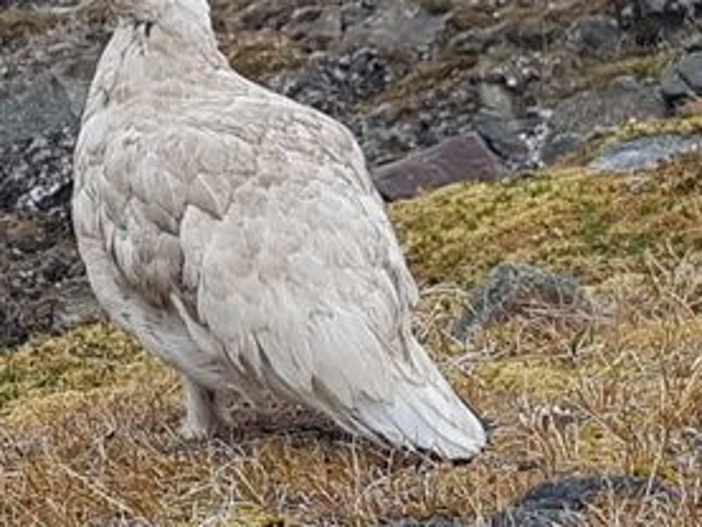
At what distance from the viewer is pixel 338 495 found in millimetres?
5185

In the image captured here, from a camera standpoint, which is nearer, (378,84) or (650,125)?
(650,125)

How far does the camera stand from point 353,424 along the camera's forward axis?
18.3ft

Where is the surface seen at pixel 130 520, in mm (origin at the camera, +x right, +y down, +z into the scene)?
(-617, 719, 5269)

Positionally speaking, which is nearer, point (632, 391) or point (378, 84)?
point (632, 391)

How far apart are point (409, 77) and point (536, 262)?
6.89 metres

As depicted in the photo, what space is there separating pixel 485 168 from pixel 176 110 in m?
7.55

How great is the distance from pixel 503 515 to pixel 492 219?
681 centimetres

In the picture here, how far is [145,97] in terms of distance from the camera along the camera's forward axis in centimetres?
654

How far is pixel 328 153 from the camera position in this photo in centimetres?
623

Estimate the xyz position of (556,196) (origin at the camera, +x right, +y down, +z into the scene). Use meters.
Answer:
(1.26, -0.41, 11.61)

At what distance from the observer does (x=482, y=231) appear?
11.3 m

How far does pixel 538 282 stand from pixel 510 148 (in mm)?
6825

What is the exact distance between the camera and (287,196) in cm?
591

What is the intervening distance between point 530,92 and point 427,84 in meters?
1.06

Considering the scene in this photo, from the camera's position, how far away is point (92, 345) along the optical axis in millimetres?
10364

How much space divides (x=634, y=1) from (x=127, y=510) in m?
12.6

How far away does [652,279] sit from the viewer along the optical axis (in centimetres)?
837

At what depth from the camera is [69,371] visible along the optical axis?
384 inches

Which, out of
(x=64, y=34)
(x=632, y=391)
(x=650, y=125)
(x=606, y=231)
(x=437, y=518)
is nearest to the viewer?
(x=437, y=518)

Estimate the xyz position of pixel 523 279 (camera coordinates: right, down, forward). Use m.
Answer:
(0.75, 0.07, 8.27)

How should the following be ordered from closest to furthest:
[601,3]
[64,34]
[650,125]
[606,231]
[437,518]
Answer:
1. [437,518]
2. [606,231]
3. [650,125]
4. [601,3]
5. [64,34]

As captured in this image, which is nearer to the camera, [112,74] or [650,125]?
[112,74]
